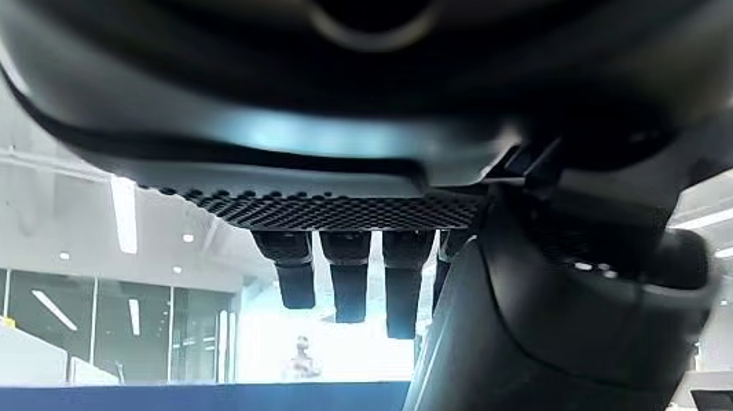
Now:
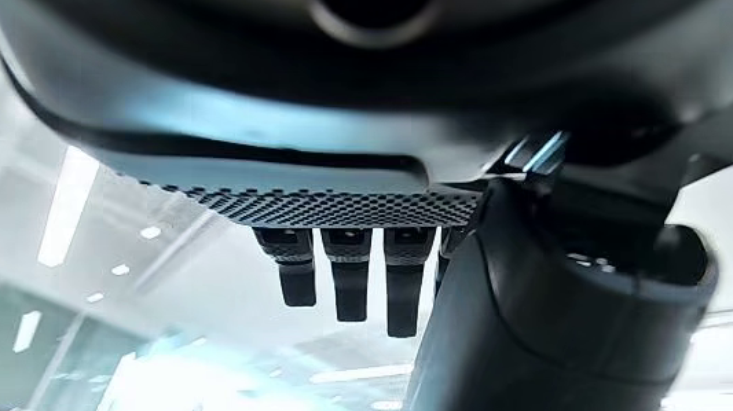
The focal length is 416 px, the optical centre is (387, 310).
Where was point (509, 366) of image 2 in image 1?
on the gripper
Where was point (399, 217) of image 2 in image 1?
on the gripper
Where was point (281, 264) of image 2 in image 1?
on the gripper
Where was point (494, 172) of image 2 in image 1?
on the gripper
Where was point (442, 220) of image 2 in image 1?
on the gripper
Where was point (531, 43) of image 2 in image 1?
on the gripper
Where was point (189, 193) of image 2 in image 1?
on the gripper
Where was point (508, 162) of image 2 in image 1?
on the gripper
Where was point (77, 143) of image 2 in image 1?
on the gripper
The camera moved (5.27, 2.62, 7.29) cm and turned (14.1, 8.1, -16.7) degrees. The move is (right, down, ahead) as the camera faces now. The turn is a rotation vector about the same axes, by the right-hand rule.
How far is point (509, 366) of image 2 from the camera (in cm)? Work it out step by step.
Same point in image 1: it moves with the camera, so can't triangulate
Depth: about 6.0 cm
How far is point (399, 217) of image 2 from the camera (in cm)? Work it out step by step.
Same point in image 1: it moves with the camera, so can't triangulate
Depth: about 8.8 cm
